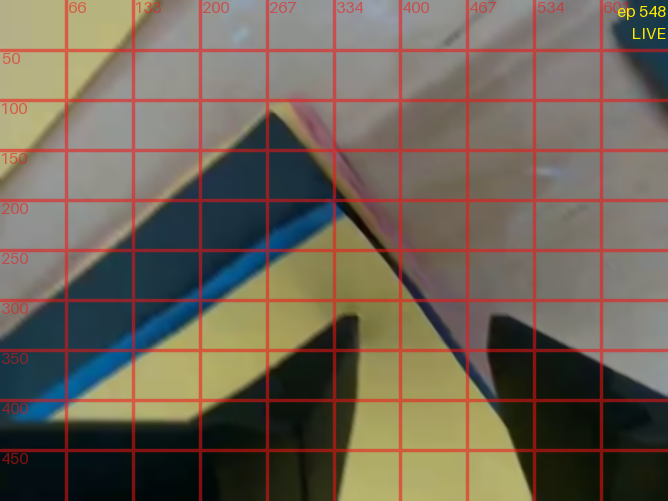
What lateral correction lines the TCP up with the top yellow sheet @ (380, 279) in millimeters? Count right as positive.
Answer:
-7
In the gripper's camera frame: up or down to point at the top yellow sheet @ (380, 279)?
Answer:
up
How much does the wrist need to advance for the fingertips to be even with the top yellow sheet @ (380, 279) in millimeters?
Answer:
8
